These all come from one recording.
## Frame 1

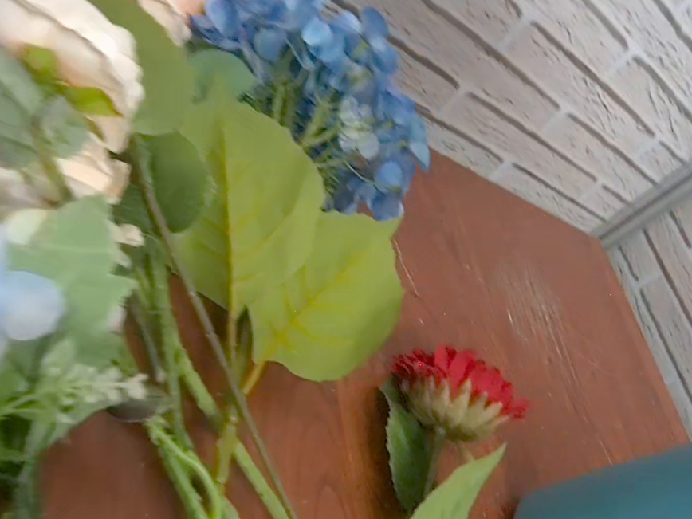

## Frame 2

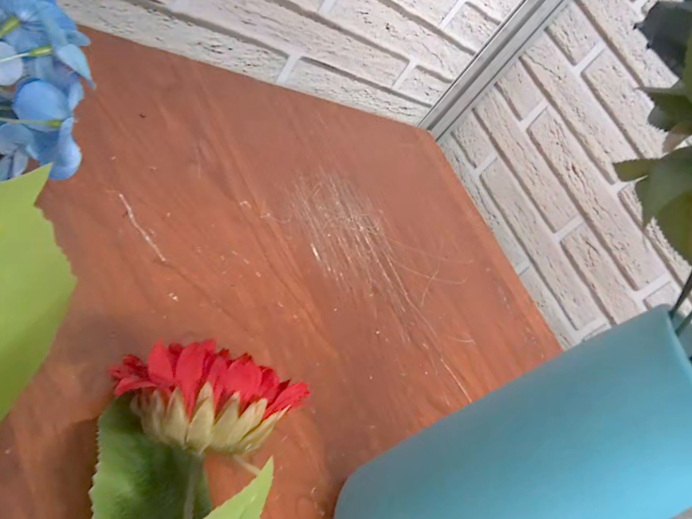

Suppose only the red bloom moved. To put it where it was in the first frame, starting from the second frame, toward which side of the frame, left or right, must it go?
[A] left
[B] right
B

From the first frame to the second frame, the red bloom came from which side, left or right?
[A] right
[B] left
A

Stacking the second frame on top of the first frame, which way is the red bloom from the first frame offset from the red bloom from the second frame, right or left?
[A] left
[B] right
B

